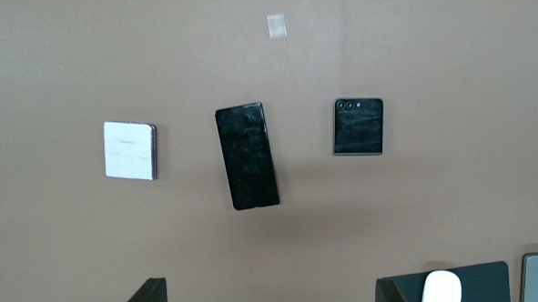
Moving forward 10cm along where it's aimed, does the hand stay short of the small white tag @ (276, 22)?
yes
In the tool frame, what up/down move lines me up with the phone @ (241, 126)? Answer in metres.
up: 0.071m
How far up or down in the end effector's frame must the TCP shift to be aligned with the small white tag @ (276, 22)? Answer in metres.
up: 0.218m
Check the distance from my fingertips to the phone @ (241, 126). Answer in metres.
about 0.377m
